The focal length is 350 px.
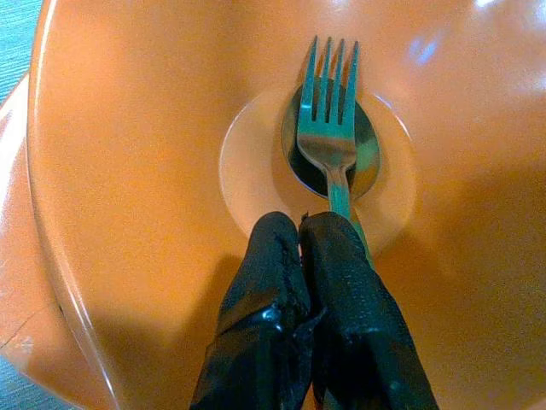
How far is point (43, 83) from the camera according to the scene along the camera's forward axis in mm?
94

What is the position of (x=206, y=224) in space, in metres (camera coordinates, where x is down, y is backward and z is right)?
(0.009, -0.131, -0.025)

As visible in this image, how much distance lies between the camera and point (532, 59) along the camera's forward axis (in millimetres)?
143

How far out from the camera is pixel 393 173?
0.530 feet

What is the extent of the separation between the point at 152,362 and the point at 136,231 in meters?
0.039

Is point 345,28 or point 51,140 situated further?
point 345,28

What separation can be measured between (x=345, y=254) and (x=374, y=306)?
0.043ft

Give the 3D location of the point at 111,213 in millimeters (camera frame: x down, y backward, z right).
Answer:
(4, -102, -48)

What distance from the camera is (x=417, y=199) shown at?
0.525 ft

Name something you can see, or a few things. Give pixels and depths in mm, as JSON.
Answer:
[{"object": "spoon", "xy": [366, 163], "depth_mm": 158}, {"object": "fork", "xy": [328, 128], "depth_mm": 149}]

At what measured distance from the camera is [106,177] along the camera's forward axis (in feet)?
0.343

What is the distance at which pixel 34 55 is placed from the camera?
93mm

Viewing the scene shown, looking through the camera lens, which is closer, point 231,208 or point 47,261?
point 47,261

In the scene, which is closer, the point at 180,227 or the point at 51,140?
the point at 51,140

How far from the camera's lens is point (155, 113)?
0.398 feet

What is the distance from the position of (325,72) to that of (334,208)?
6.7 centimetres

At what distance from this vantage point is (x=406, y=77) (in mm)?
161

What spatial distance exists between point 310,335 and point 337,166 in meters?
0.087
